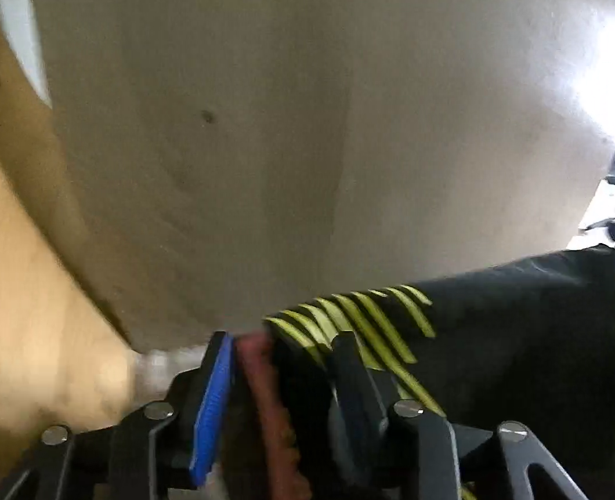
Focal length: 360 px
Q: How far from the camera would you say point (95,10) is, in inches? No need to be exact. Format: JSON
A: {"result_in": 3}
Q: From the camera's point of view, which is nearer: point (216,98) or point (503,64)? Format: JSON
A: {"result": "point (216,98)"}
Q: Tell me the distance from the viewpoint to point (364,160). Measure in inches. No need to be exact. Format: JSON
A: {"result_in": 7}
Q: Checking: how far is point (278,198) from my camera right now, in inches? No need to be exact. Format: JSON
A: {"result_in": 7}
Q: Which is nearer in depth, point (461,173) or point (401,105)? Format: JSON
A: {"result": "point (401,105)"}
